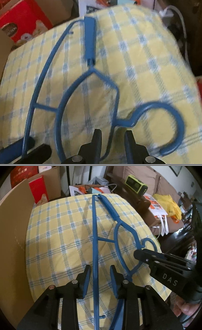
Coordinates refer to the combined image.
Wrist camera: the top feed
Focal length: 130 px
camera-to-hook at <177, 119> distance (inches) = 4
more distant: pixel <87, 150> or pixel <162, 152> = pixel <162, 152>
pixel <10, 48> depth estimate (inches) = 12
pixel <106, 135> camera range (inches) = 5
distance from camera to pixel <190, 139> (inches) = 4
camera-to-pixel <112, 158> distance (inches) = 5
